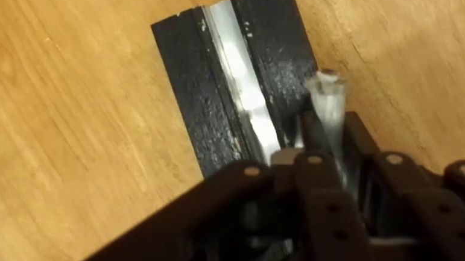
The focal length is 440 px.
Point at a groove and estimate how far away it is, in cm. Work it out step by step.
Position in the image: (237, 62)
Edges: (228, 87), (257, 77)
Size in the image = √((257 − 228)² + (87 − 77)²) = 31 px
Actual size ≈ 1.4 cm
Distance = focal length × actual size / size in the image = 440 × 1.4 / 31 = 19.9 cm
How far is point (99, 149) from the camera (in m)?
0.283
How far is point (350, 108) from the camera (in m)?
0.253
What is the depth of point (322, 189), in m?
0.106
